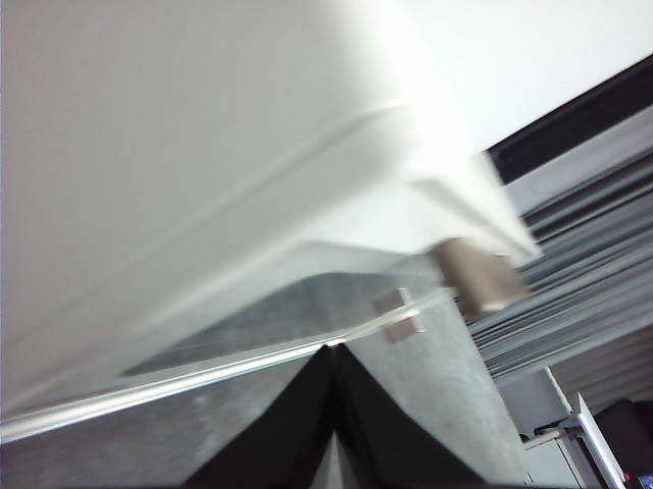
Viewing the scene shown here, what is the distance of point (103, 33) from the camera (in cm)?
11.1

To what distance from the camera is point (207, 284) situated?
0.312 ft

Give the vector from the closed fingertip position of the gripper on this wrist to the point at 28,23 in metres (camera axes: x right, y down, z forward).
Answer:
(-0.084, -0.090, 0.002)

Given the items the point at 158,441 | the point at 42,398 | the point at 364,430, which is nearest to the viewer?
the point at 364,430

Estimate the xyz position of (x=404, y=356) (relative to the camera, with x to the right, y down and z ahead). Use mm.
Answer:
(93, 148, 615)

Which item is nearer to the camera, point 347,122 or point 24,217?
point 347,122

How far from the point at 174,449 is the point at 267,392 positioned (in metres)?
0.096

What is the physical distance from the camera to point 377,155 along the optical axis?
80mm

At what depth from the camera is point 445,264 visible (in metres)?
0.153

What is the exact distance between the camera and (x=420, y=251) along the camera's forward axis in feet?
0.509

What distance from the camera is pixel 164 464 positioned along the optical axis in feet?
0.812

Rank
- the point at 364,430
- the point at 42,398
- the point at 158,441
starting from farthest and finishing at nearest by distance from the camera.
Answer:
the point at 158,441 > the point at 42,398 > the point at 364,430

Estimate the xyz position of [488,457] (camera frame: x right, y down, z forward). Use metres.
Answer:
(0.231, 0.320, 0.699)

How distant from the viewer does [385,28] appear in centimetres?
8.9

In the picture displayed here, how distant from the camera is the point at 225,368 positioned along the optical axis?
0.302 meters

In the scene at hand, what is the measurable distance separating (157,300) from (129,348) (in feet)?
0.089

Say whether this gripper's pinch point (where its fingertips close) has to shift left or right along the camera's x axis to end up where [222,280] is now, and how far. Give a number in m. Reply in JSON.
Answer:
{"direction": "left", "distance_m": 0.024}

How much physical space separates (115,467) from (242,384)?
0.109m

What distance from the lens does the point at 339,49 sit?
8.3 centimetres

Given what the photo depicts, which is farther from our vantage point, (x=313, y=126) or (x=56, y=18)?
(x=56, y=18)

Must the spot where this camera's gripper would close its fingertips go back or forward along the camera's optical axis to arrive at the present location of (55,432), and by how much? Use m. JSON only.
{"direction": "forward", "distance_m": 0.086}

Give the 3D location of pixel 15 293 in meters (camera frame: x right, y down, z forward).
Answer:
(-0.080, 0.012, 0.117)

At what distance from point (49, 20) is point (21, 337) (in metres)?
0.082

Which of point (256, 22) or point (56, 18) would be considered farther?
point (56, 18)

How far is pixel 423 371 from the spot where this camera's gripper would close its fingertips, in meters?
0.559

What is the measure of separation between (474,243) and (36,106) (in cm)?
14.0
